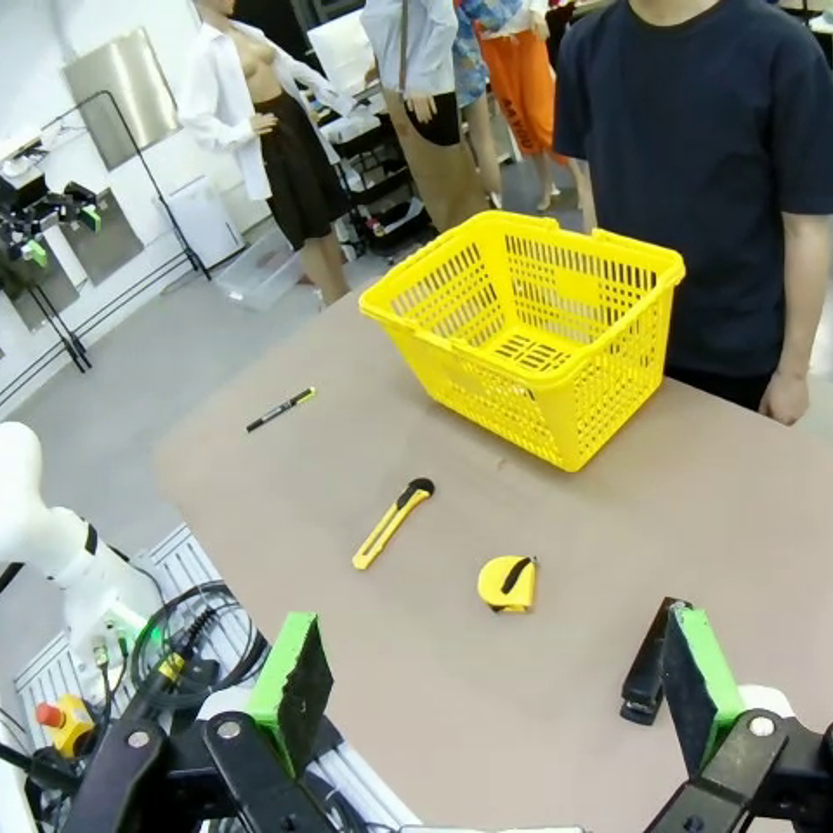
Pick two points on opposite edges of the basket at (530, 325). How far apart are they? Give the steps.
Actual size ~ 27.4 cm
Edge pixels: (469, 417), (569, 231)
Size in the image = sqrt((569 - 469)**2 + (417 - 231)**2) = 211 px
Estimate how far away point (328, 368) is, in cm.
105.5
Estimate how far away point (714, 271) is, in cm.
81.9
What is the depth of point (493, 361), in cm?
63.6
